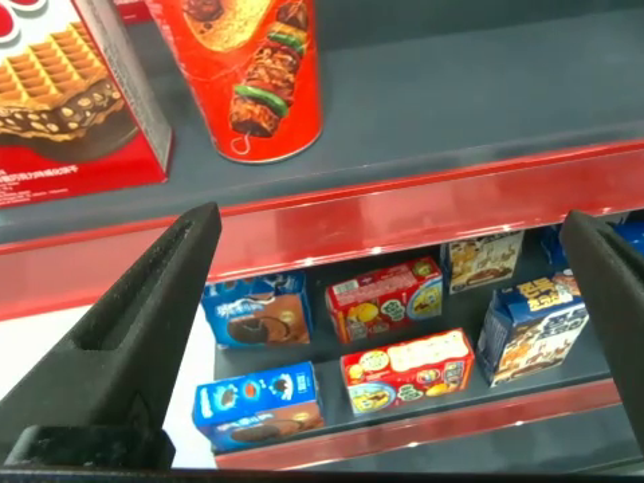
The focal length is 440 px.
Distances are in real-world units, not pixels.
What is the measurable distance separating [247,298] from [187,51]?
0.343 meters

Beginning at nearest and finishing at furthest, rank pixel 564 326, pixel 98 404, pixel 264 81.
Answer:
pixel 98 404, pixel 264 81, pixel 564 326

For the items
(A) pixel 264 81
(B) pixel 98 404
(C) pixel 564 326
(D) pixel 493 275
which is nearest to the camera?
(B) pixel 98 404

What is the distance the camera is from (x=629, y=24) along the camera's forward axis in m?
0.297

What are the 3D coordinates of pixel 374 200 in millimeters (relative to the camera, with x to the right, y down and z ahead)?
(27, -21, 221)

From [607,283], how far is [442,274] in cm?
42.2

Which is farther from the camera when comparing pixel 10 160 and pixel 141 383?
pixel 10 160

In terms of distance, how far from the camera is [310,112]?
0.228 m

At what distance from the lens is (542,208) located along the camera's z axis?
0.234 meters

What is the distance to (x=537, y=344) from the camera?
44.8cm

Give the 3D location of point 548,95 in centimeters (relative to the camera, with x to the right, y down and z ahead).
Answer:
(13.5, -8.7, 25.2)

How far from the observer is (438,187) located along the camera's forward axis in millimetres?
219

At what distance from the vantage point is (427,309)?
0.546 metres

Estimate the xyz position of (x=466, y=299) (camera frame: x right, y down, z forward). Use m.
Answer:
(0.193, 0.078, 0.569)

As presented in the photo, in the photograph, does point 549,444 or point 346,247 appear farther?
point 549,444

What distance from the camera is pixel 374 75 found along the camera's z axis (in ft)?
0.935

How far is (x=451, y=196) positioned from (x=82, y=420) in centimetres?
19.3

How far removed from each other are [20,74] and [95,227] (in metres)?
0.074

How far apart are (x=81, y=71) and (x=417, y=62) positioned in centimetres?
20.1

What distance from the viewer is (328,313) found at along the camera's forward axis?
576 millimetres

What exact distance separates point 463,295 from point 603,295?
0.493 metres

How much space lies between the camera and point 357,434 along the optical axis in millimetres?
500

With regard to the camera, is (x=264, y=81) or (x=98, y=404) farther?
(x=264, y=81)
